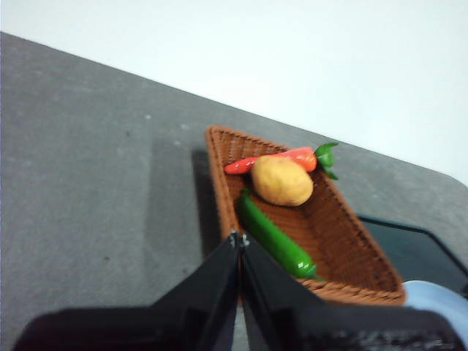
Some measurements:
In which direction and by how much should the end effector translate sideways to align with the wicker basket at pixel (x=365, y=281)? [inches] Close to 5.6 inches right.
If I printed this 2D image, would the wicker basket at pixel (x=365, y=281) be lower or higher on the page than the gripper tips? In the 2D image, the wicker basket at pixel (x=365, y=281) appears lower than the gripper tips.
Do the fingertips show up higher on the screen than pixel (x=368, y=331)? Yes.
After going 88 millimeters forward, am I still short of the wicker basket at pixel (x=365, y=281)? Yes.
